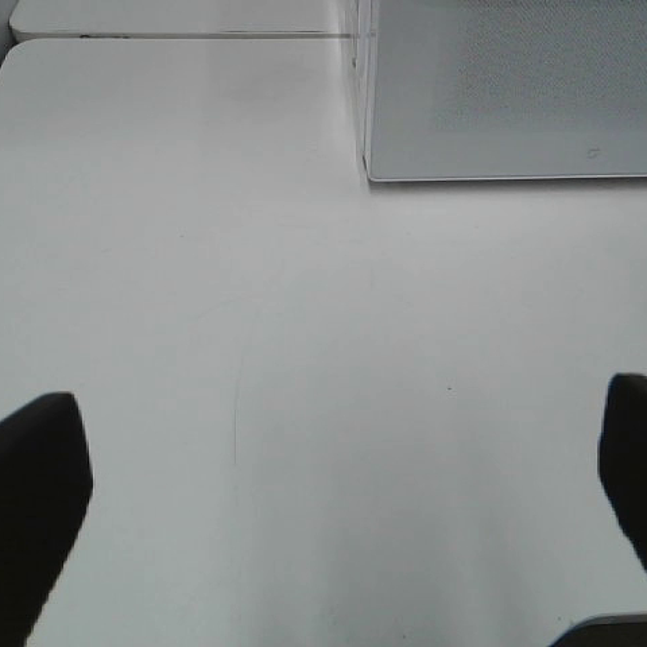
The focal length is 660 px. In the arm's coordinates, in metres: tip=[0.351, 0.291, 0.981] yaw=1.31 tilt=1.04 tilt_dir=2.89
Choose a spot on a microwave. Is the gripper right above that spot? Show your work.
Microwave: pixel (476, 88)
Spot straight below the gripper: below the picture
Gap right in the picture ≈ 0.089 m
Gap up in the picture ≈ 0.337 m
Picture right, in the arm's axes = (cos(yaw), sin(yaw)) = (cos(1.31), sin(1.31)) = (0.258, 0.966)
Picture up, in the arm's axes = (-sin(yaw), cos(yaw)) = (-0.966, 0.258)
Move = gap right * picture right + gap up * picture up = 0.089 * (0.258, 0.966) + 0.337 * (-0.966, 0.258) = (-0.303, 0.173) m
Target = tip + move = (0.351, 0.291) + (-0.303, 0.173) = (0.048, 0.464) m
Length of the move = sqrt((-0.303)^2 + 0.173^2) = 0.349 m
Lined up (within 0.02 m)? 0.349 >= 0.02, so no
